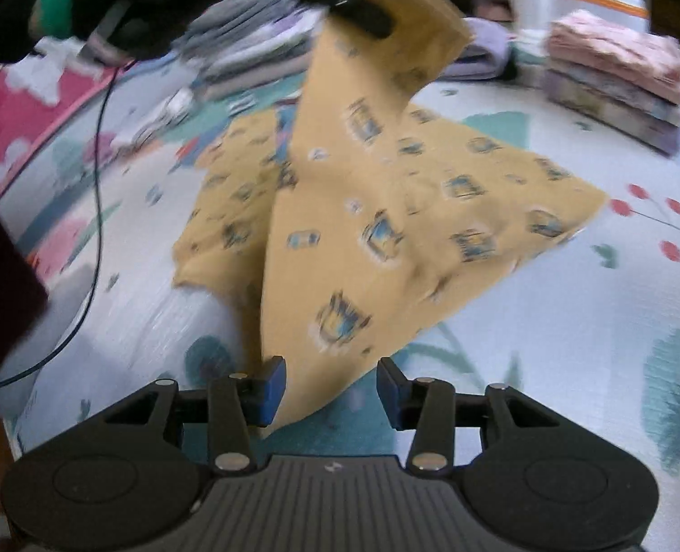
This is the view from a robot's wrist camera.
Input: Depth to the play mat at x=562, y=319, please. (in centimeters)
Output: The play mat at x=562, y=319 sits about 18.9 centimetres away.
Input: How far does point x=444, y=321 lie from the point of view of this shot (centimeters)?
Output: 21.3 centimetres.
Input: Give me the depth of point x=428, y=253. (in centimeters)
Output: Roughly 24.5 centimetres.
